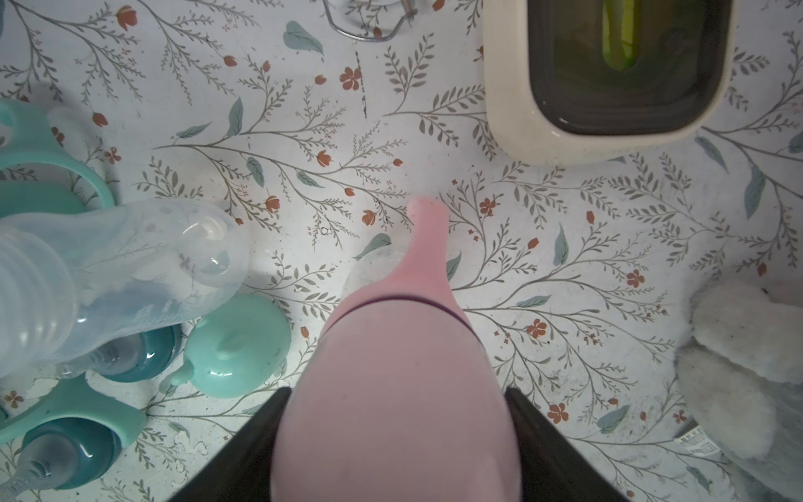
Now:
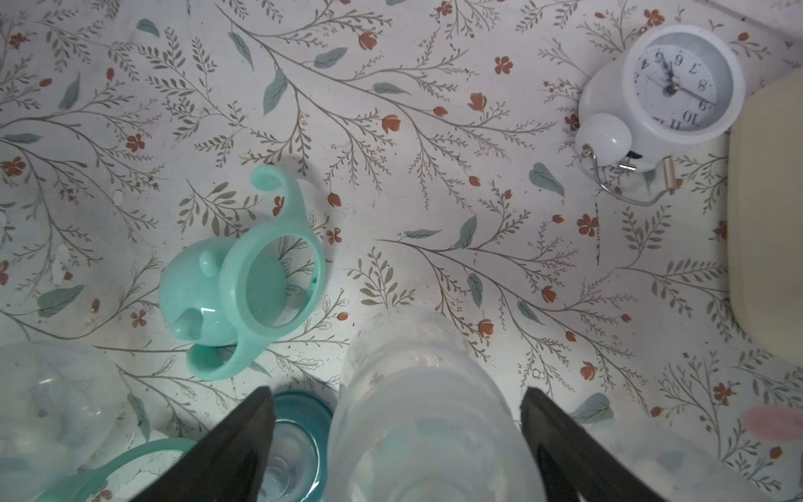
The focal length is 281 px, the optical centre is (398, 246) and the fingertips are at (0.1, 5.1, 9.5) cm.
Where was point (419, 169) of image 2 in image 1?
[171, 63]
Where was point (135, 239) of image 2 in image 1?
out of view
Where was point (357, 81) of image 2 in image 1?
out of view
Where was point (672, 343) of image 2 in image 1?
[442, 174]
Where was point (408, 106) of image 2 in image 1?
out of view
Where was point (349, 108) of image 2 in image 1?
[77, 12]
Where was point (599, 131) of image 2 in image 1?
out of view
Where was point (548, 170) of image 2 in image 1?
[301, 27]
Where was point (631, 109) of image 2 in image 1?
out of view
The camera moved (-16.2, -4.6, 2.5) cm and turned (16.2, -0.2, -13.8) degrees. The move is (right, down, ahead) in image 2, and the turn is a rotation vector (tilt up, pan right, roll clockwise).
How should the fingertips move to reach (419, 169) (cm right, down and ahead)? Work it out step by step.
Match in image 1: (171, 63)
Lens distortion: small
Corrected for the turn = (171, 63) rotated by (-16.2, 0.2, 13.8) degrees = (239, 121)
Shift in x = 239 - 419 = -180 px
Pixels from centre = 239 - 398 = -159 px
Depth = (focal length · move right - pixels from centre · move ahead) / shift = (281 · (-16.2) - (-159) · 2.5) / (-180) = (-4552.2 - (-397.5)) / (-180) = -4154.7 / (-180) = 23.1 cm
Right of the camera ≈ 1.7 cm
Down from the camera ≈ -5.9 cm
From the fingertips = (right, down, depth) - fingertips = (1.7, -5.9, 23.1) - (0.1, 5.1, 9.5) = (1.6, -11.0, 13.6) cm
Would closing now pinch that exact spot? no
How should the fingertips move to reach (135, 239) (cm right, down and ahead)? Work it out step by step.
Match in image 1: out of view, so can't triangulate
Depth ≈ 21.0 cm
Right of the camera = (x - centre x) · depth / focal length = (135 - 398) · 21.0 / 281 = -19.7 cm
Down from the camera = (y - centre y) · depth / focal length = (239 - 246) · 21.0 / 281 = -0.5 cm
From the fingertips = (right, down, depth) - fingertips = (-19.7, -0.5, 21.0) - (0.1, 5.1, 9.5) = (-19.8, -5.6, 11.5) cm
Would closing now pinch that exact spot? no
